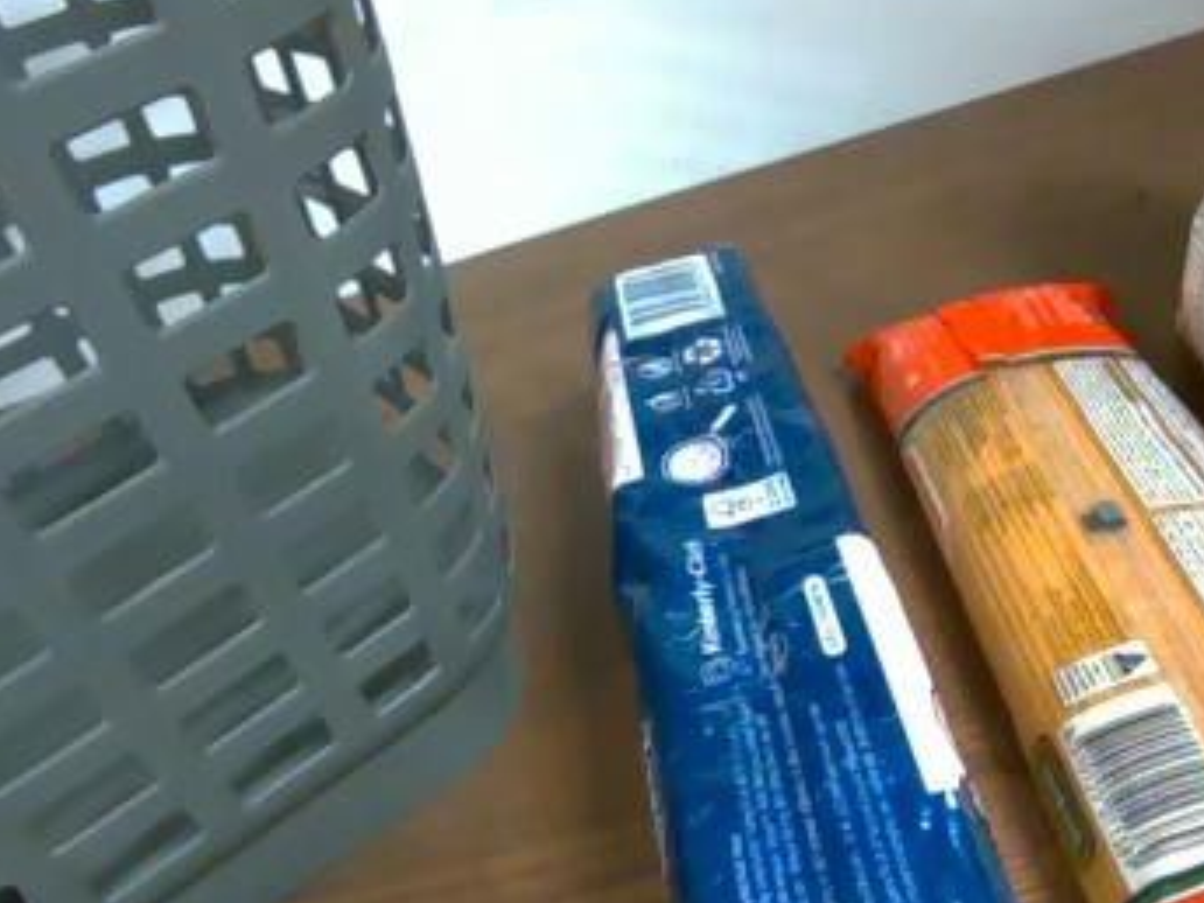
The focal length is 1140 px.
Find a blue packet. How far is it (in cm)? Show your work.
Pixel: (803, 747)
Endpoints: (647, 749), (935, 694)
Size in pixels = sqrt((935 - 647)**2 + (749 - 694)**2) = 293 px
Physical size ~ 5.8 cm
Distance = focal length * physical size / size in pixels = 1140 * 5.8 / 293 = 22.6 cm
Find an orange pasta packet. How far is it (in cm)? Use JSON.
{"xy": [1188, 677], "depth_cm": 25.5}
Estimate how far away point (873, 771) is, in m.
0.206
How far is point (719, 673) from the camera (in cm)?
23.5
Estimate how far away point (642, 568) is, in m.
0.270
